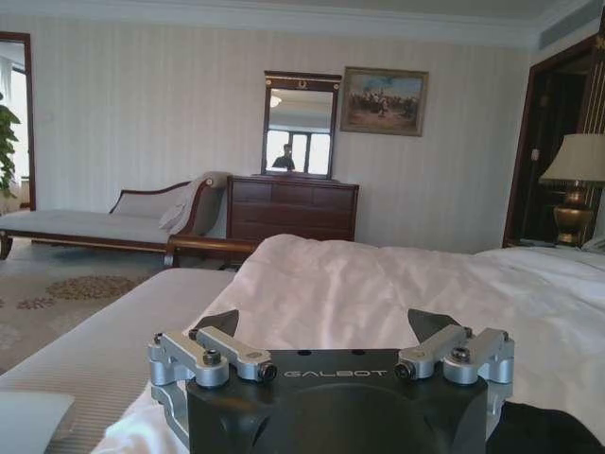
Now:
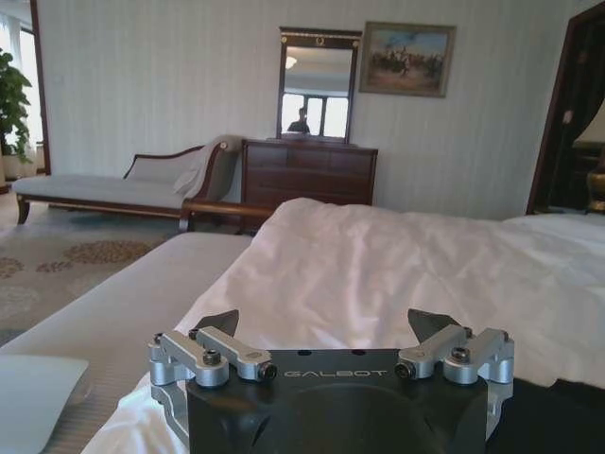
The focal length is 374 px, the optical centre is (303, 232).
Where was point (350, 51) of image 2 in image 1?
[331, 93]
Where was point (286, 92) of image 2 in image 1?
[271, 129]
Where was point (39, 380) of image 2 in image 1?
[26, 415]
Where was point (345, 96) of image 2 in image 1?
[328, 133]
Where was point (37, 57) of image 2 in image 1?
[28, 96]
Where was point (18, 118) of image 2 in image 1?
[4, 154]
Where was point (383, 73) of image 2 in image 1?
[362, 113]
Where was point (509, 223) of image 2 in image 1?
[480, 256]
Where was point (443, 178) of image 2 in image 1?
[422, 212]
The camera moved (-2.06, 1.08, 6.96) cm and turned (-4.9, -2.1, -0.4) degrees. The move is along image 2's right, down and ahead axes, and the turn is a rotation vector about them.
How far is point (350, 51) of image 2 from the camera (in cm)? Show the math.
Same point in image 1: (331, 93)
Lens distortion: small
Without the rotation = (331, 93) rotated by (4.9, 2.1, 0.4) degrees = (347, 55)
Disparity in y = 55 - 51 = 4 px, too small to triangulate
Depth by eye ≈ 336.9 cm
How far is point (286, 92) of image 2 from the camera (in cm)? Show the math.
Same point in image 1: (271, 129)
Lens distortion: small
Without the rotation = (271, 129) rotated by (4.9, 2.1, 0.4) degrees = (285, 94)
Disparity in y = 94 - 92 = 2 px, too small to triangulate
Depth by eye ≈ 348.3 cm
